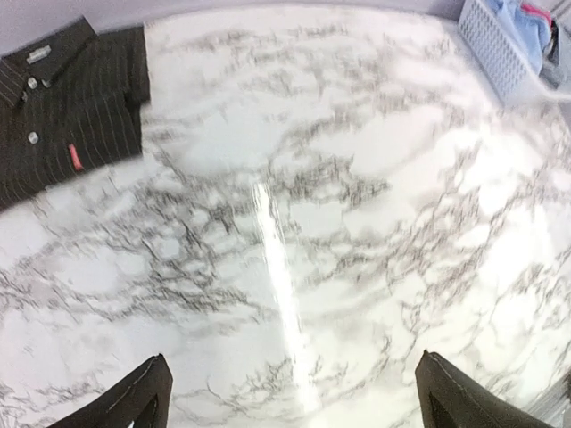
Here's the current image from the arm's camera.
alignment offset from the tool axis to the black pinstriped shirt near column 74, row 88 (centimetres) = left 26.5, up 11.7
end effector to the black pinstriped shirt axial (centimetres) = 25.5
